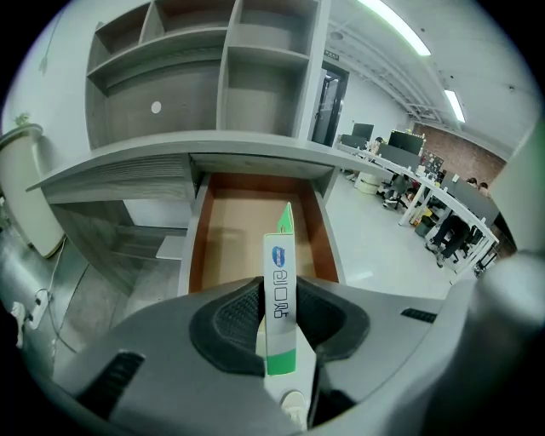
The spot at (x=274, y=117): more than 0.26 m from the lens or not? True or false?
Answer: true
Identify whichever of the spot at (x=289, y=117) and the spot at (x=288, y=192) lies farther from the camera.
Answer: the spot at (x=289, y=117)
Please give distance of the spot at (x=272, y=281) from the spot at (x=194, y=191).
Answer: 0.163 m
what is distance of the spot at (x=292, y=298) to the camera
Answer: 0.092 m
between the spot at (x=194, y=191) and the spot at (x=272, y=281) which is further from camera
Answer: the spot at (x=194, y=191)
Distance from the spot at (x=358, y=294) to the spot at (x=274, y=117)?
Answer: 0.576 m
Give me the depth of the spot at (x=358, y=294).
Answer: 0.062 m
